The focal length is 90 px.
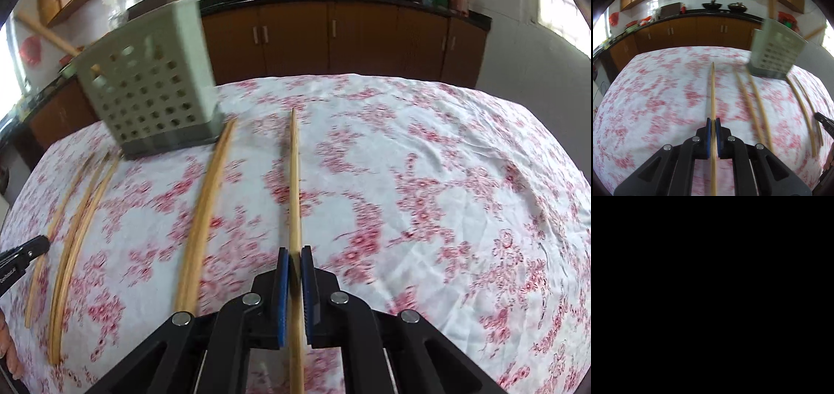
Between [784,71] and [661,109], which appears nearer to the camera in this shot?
[661,109]

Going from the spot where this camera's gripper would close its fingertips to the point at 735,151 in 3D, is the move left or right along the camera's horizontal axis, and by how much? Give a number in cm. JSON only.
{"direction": "right", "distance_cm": 1.8}

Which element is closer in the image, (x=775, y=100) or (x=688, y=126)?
(x=688, y=126)

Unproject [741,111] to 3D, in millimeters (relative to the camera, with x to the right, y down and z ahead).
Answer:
(46, 21, 143)

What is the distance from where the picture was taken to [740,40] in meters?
1.107

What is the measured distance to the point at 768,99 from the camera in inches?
6.36

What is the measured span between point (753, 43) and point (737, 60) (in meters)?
0.073

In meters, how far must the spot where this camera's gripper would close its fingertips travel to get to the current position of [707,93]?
0.054

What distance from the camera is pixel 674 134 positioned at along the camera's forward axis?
11.4 cm

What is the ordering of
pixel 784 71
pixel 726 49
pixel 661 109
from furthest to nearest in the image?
pixel 726 49 → pixel 784 71 → pixel 661 109

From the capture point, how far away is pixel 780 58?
0.157 metres

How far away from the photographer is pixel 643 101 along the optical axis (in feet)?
0.465

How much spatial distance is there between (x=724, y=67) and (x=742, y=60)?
0.076 metres

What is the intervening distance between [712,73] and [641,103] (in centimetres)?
15.8

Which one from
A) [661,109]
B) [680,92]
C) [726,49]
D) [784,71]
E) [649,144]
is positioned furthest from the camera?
[726,49]

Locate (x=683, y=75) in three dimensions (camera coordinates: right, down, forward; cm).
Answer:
(-6.5, -5.1, 19.0)

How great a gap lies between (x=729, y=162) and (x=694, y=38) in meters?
1.403

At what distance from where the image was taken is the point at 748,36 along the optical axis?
103.4cm

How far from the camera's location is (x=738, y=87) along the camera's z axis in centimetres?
17.5

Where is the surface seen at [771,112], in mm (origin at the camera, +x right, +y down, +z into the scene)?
(108, 25, 143)

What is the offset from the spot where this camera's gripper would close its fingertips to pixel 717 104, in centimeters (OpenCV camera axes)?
(0.8, -2.6, 1.9)

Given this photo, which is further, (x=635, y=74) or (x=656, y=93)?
(x=635, y=74)

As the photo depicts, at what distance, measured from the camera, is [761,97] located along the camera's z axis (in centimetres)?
16.4

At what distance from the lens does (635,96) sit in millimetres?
147

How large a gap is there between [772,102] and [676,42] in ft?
4.746

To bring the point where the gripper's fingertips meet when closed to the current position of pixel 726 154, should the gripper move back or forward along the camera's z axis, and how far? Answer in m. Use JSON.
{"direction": "back", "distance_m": 0.064}

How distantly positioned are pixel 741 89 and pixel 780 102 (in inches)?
3.68
